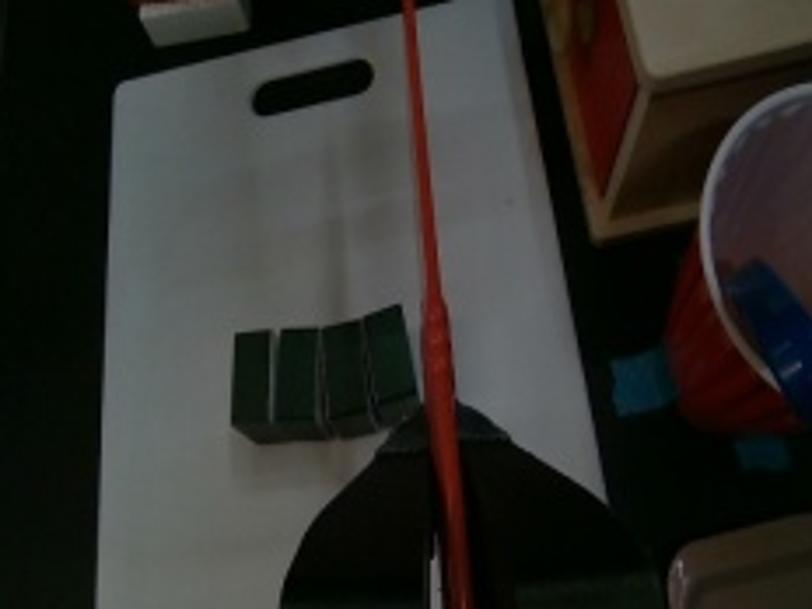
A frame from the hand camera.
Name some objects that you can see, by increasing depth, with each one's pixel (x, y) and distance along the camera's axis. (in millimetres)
1. green block: [390, 365]; 273 mm
2. green block: [348, 404]; 274 mm
3. green block: [299, 404]; 279 mm
4. green block: [253, 351]; 292 mm

